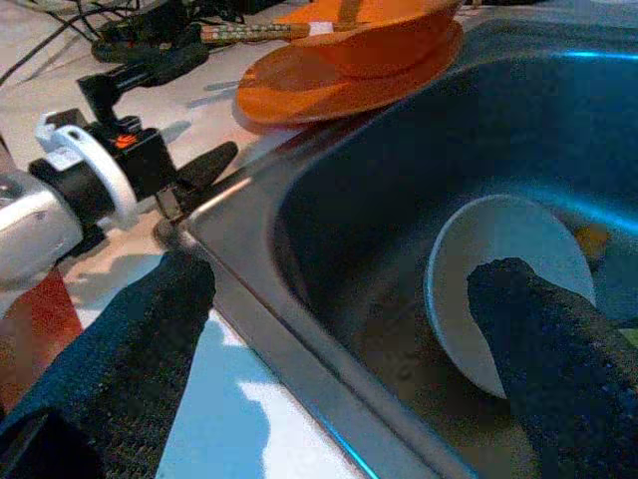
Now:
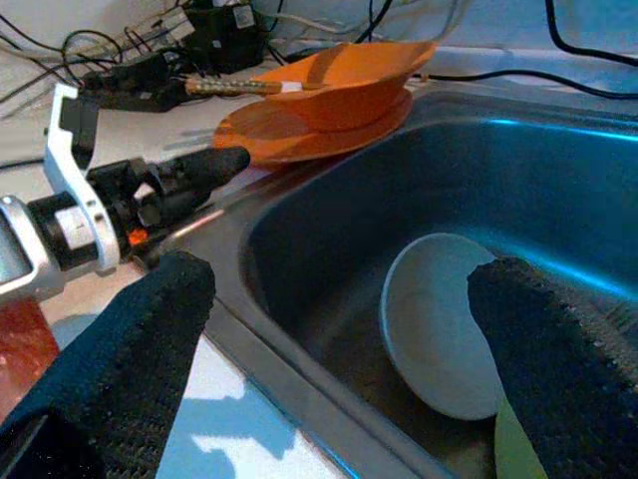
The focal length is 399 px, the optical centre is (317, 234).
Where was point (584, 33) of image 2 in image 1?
out of view
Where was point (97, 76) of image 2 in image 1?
[114, 27]
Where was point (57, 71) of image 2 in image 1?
[74, 23]
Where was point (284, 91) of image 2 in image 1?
[312, 34]
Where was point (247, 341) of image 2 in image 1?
[279, 340]
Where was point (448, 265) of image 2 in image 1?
[503, 230]
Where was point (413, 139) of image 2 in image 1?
[463, 82]
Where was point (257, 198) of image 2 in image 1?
[287, 162]
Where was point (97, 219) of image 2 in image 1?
moved
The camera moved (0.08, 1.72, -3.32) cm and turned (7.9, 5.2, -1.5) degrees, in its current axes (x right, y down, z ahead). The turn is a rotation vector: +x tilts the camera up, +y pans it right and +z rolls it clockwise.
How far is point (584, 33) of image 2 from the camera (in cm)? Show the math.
Same point in image 1: out of view, so can't triangulate
Depth by eye ≈ 40.9 cm
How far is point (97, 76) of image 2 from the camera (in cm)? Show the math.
Same point in image 1: (114, 27)
Lens distortion: small
Without the rotation = (114, 27) rotated by (-7.9, -5.2, 1.5) degrees = (85, 79)
Shift in x = 85 − 97 = -12 px
Pixels from centre = 85 − 317 = -232 px
Depth = (focal length × move right − pixels from centre × move ahead) / shift = (399 × 0.08 − (-232) × (-3.32)) / (-12) = (31.92 − 770.24) / (-12) = -738.32 / (-12) = 61.5 cm
